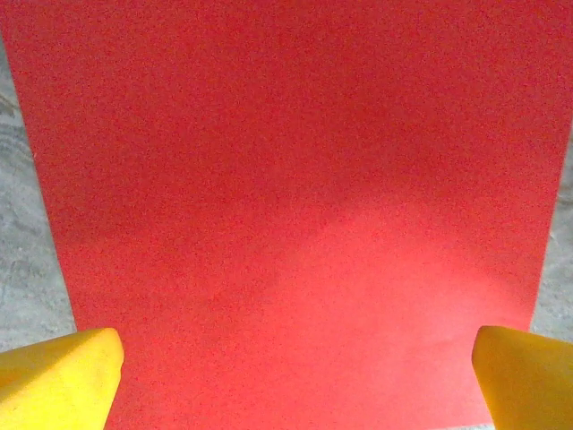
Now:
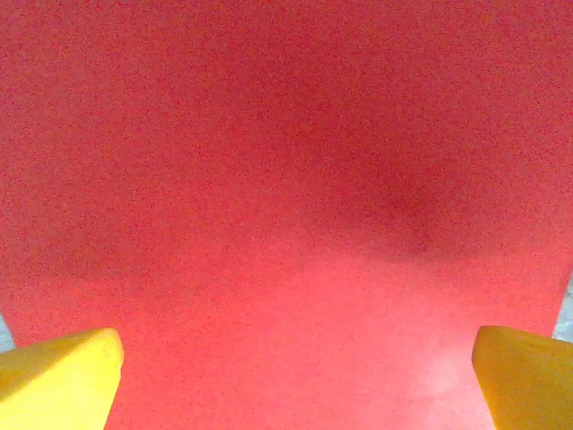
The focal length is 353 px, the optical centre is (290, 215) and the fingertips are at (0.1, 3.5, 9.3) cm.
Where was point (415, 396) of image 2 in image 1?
[426, 343]
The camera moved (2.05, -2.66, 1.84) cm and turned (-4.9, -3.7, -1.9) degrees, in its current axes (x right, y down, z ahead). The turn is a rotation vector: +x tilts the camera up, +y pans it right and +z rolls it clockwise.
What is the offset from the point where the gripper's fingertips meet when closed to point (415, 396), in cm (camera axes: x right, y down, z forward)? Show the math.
Same point in image 1: (426, 343)
Lens distortion: small
Corrected for the turn = (426, 343) rotated by (4.9, 3.7, 1.9) degrees = (445, 317)
Shift in y = 317 - 396 = -79 px
Pixels from centre = 317 - 215 = 102 px
Depth = (focal length * move down - pixels from centre * move ahead) / shift = (353 * (-2.66) - 102 * 1.84) / (-79) = (-938.98 - 187.68) / (-79) = -1126.66 / (-79) = 14.3 cm
Right of the camera = (x - centre x) * depth / focal length = (415 - 290) * 14.3 / 353 = 5.1 cm
Down from the camera = (y - centre y) * depth / focal length = (396 - 215) * 14.3 / 353 = 7.3 cm
From the fingertips = (right, down, depth) - fingertips = (5.1, 7.3, 14.3) - (0.1, 3.5, 9.3) = (5.0, 3.8, 5.0) cm
If I closed now, would that point be between the fingertips? no
